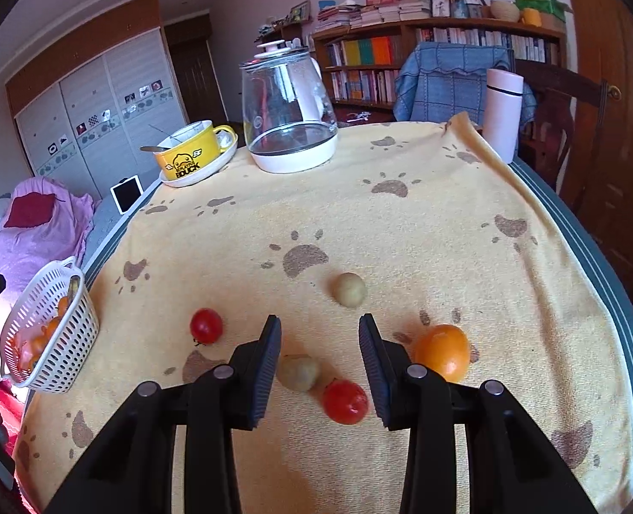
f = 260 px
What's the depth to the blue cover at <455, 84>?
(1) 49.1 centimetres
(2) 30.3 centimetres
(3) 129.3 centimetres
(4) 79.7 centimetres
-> 4
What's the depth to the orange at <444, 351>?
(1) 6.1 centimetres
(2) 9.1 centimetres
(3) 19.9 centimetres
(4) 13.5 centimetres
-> 4
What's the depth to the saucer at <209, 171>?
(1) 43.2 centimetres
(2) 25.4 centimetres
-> 1
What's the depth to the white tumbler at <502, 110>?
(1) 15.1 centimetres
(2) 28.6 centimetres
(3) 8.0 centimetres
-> 2
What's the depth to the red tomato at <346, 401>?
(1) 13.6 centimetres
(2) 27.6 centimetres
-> 1
